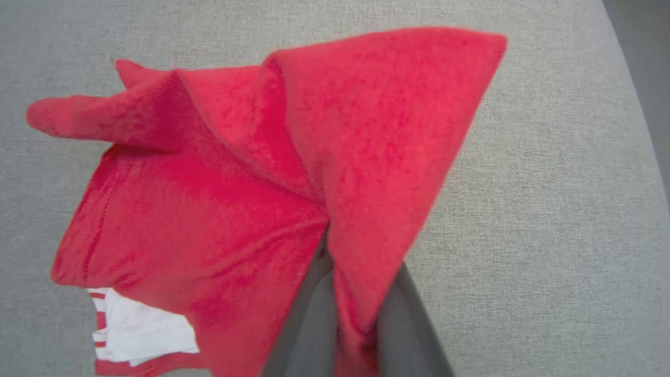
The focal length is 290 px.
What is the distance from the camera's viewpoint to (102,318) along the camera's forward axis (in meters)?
0.167

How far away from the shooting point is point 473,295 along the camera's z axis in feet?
0.599

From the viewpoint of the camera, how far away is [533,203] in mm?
197

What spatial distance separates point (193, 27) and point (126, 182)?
137 millimetres

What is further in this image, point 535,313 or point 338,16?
point 338,16

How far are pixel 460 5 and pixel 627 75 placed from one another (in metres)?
0.160

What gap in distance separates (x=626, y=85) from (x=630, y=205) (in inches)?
4.36

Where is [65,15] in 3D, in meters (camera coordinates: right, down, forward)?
(-0.228, -0.146, 0.237)

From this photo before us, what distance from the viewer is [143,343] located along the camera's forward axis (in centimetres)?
15.6

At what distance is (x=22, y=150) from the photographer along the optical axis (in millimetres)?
206

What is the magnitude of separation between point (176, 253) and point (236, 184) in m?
0.049

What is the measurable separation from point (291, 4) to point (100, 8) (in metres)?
0.161

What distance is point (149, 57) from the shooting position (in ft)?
0.727

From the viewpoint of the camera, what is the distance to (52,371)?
7.23 inches

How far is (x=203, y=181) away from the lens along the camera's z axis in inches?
6.06

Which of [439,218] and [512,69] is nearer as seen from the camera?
[439,218]

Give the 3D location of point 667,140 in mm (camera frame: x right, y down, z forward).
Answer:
(268, -38, 212)

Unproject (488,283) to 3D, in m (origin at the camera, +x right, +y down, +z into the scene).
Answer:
(0.100, 0.062, 0.184)

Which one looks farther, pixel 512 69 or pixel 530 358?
pixel 512 69

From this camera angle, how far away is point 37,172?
202mm

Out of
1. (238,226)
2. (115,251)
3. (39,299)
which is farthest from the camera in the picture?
(39,299)

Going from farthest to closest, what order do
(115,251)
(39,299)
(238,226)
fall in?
(39,299), (115,251), (238,226)

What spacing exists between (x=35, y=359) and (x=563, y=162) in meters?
0.390
